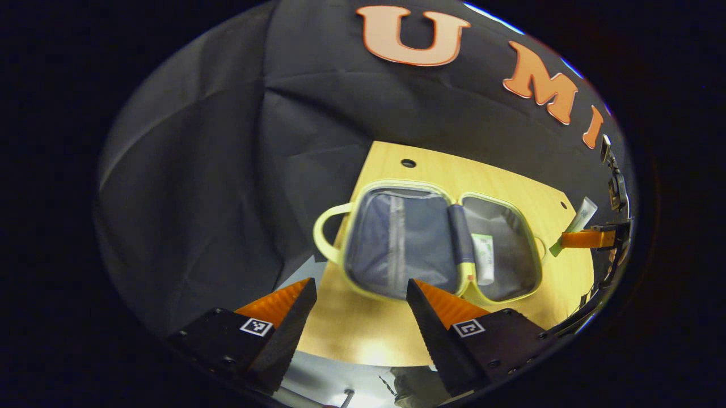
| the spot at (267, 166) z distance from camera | 66.0 cm |
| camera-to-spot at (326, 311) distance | 27.4 cm |
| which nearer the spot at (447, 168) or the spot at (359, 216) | the spot at (359, 216) |
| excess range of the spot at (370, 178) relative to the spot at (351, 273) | 27.0 cm |
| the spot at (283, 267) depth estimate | 101.3 cm |
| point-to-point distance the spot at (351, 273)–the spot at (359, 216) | 14.0 cm |
